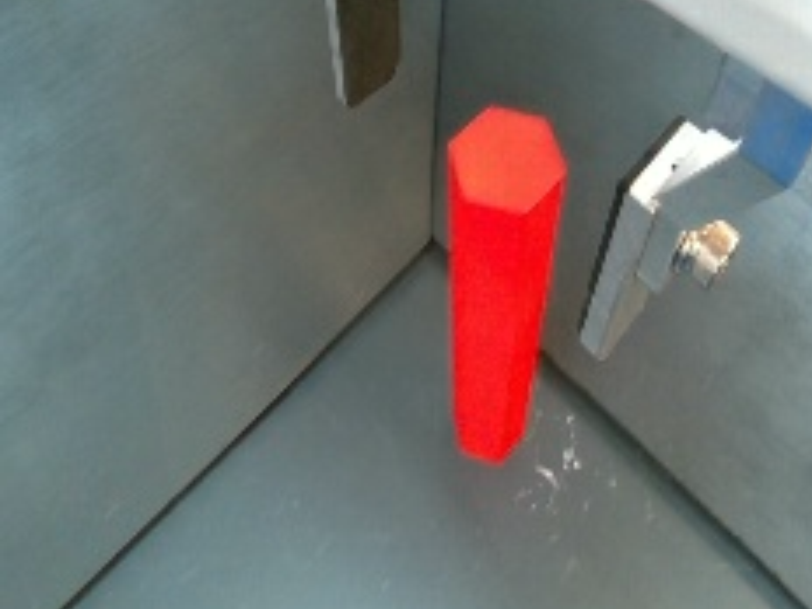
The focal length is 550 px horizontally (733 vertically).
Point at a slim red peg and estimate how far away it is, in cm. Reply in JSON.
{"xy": [505, 169], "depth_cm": 18.8}
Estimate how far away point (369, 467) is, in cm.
30.1
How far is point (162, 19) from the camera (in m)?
0.28
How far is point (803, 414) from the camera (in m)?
0.25
